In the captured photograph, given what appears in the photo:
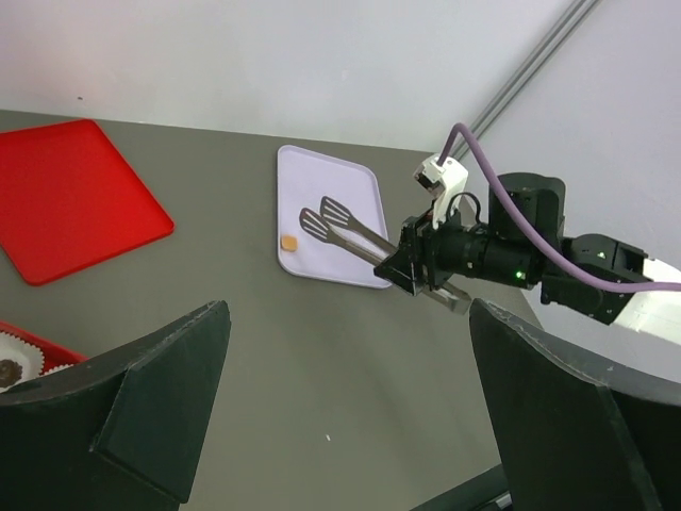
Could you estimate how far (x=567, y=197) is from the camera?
34.66 inches

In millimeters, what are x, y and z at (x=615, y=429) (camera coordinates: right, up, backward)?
(44, -28, -67)

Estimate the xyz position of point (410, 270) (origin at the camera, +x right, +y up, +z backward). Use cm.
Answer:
(7.9, -1.8, -51.4)

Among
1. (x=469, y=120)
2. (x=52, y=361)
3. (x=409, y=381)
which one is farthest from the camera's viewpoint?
(x=469, y=120)

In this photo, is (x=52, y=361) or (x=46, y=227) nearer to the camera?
(x=52, y=361)

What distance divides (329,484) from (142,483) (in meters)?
0.499

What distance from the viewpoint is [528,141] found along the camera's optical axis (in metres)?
0.951

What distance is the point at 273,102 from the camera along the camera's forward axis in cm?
78.8

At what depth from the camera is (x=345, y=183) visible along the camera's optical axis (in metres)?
0.867

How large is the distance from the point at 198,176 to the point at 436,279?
45.2cm

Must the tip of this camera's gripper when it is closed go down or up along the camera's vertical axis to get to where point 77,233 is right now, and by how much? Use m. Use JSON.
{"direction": "up", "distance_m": 0.050}

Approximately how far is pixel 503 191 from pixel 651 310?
170 mm

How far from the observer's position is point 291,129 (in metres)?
0.860

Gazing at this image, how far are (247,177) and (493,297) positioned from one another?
55.3 cm

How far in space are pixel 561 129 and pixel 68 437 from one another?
100.8 centimetres

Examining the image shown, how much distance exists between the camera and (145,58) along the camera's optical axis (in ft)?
2.074

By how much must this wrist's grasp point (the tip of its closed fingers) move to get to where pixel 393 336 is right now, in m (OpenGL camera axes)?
(0.078, -0.116, -0.549)

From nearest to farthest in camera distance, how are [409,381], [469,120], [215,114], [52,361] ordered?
[52,361], [409,381], [215,114], [469,120]

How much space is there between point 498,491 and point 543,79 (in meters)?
0.825

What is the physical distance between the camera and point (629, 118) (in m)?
0.771

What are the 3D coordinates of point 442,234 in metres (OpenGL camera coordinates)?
(0.112, 0.025, -0.484)

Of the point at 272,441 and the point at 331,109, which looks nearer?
the point at 272,441

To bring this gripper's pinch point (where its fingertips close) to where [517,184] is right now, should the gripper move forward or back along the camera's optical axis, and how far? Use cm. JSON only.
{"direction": "forward", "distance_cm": 25.3}

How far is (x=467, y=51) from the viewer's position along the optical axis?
84.3 centimetres

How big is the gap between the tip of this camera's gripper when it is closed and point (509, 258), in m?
0.330

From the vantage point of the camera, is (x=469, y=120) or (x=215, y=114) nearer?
(x=215, y=114)

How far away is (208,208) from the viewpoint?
683 millimetres
